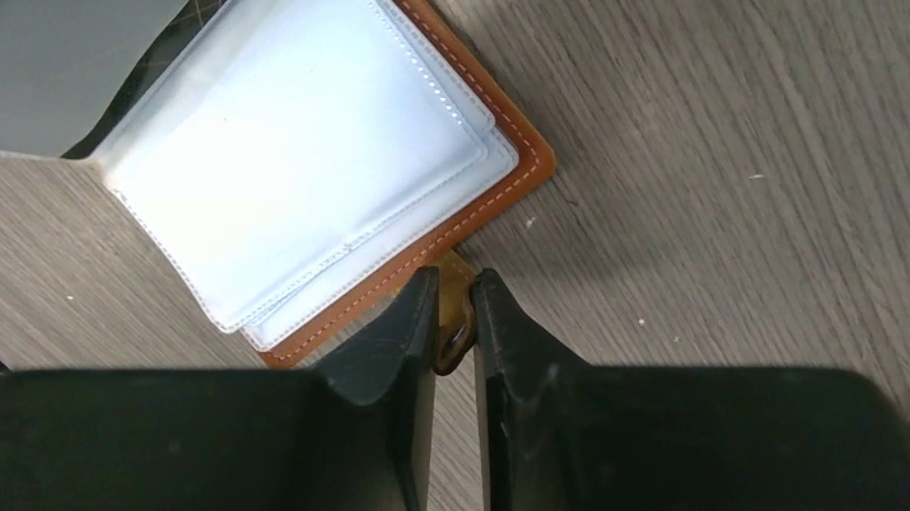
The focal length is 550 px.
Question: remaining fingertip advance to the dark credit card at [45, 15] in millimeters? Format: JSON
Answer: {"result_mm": 11}

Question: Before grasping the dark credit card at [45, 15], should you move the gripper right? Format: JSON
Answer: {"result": false}

